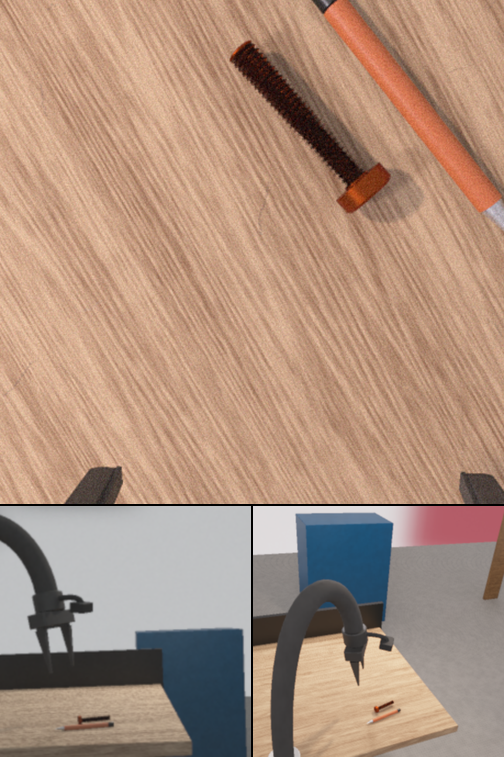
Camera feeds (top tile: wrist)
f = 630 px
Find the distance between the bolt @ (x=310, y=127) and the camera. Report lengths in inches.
Its depth is about 9.6 in.

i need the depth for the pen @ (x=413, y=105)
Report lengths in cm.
Estimated at 24.0 cm.

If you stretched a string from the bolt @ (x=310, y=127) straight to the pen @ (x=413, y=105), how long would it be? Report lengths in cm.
Straight line: 4.1 cm.

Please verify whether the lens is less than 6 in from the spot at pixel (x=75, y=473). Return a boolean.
false

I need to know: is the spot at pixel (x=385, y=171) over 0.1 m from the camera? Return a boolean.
true

